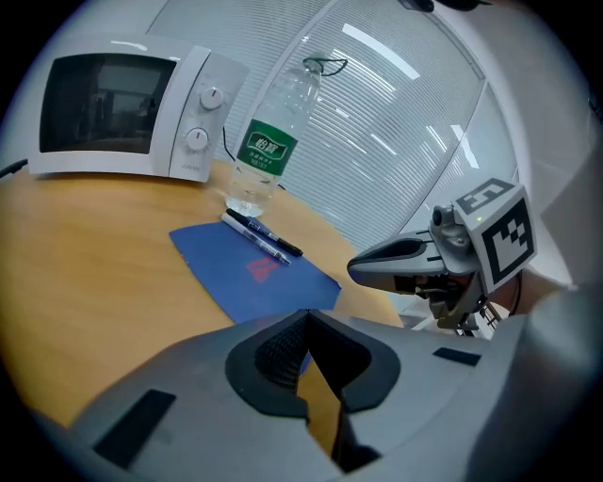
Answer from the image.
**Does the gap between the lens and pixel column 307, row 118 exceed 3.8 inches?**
yep

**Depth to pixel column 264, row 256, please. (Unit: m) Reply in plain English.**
Pixel column 264, row 256 lies at roughly 0.198 metres from the camera.

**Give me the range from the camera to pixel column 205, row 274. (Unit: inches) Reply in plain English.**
Measured from the camera, pixel column 205, row 274 is 5.1 inches away.

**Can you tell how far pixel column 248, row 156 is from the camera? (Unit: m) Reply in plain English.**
From the lens, pixel column 248, row 156 is about 0.198 metres away.

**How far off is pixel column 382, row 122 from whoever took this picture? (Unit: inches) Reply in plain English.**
From the viewpoint of this photo, pixel column 382, row 122 is 20.4 inches away.

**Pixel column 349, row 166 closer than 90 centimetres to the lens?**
yep

